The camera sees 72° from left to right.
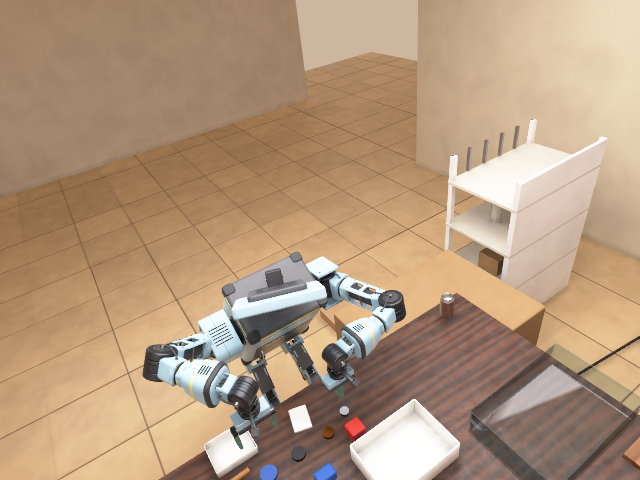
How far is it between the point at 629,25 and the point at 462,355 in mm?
2415

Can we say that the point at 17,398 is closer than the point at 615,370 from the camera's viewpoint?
No

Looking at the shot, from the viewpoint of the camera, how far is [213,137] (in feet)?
20.874

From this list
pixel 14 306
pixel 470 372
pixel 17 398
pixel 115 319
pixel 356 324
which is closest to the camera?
pixel 356 324

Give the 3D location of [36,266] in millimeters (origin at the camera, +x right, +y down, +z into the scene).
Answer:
(-2671, 250, 4138)

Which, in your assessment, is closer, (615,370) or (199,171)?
(615,370)

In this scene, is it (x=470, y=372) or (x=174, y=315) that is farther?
(x=174, y=315)

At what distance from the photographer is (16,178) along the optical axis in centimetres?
549.8

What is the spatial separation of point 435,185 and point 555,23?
1.779 meters

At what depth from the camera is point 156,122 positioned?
6130 mm

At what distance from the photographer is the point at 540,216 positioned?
2.453 m

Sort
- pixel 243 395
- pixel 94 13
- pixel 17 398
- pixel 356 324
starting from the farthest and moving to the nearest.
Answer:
pixel 94 13
pixel 17 398
pixel 356 324
pixel 243 395

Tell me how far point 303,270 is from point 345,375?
17.54 inches

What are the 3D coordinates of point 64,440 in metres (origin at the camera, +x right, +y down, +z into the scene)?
(-1.505, 1.181, 2.588)

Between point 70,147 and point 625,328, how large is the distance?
20.249 ft

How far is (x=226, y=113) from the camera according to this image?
663.0 centimetres

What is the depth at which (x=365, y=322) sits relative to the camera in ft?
5.074

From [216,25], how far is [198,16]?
0.871 feet

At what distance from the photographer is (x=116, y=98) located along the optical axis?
18.783ft

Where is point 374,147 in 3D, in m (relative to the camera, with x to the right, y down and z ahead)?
(0.675, -1.145, 5.438)

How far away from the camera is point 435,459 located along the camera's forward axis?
1491 millimetres

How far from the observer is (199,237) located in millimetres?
4221

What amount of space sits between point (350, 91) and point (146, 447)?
629.1cm
